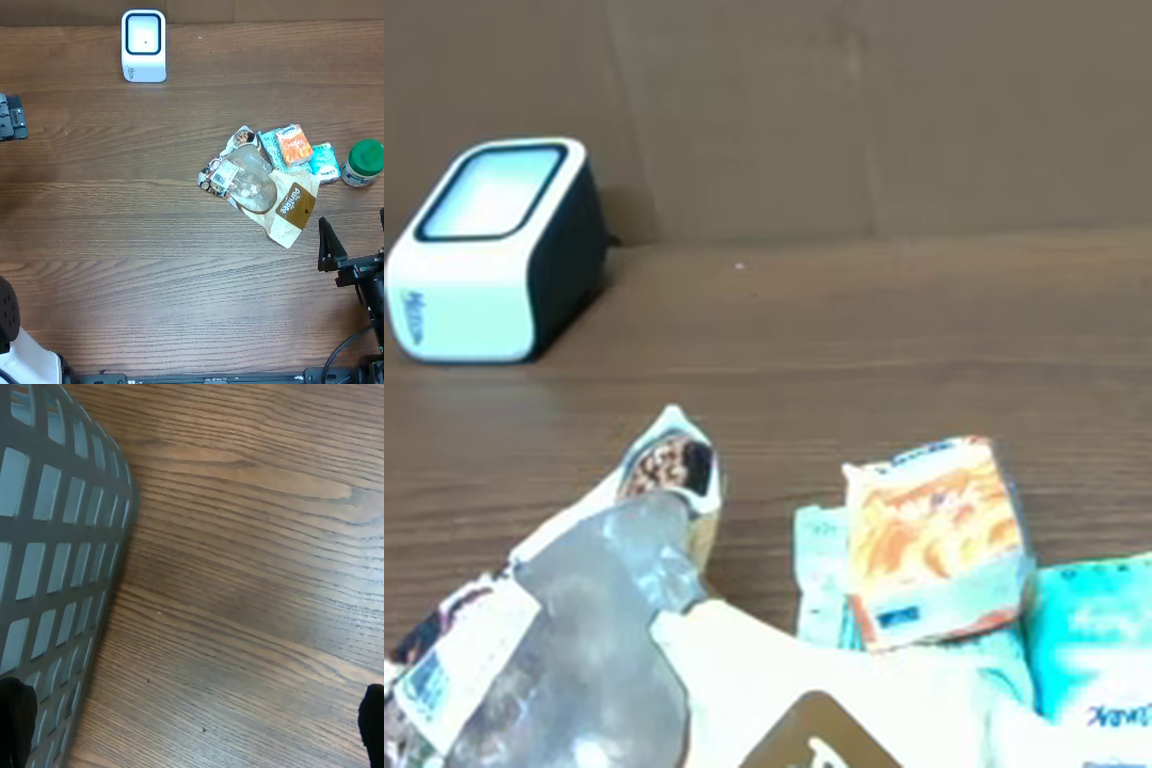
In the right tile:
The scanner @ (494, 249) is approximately 11.8 centimetres in width.
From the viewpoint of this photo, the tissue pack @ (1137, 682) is 28.1 centimetres away.
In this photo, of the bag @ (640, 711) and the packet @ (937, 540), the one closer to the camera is the bag.
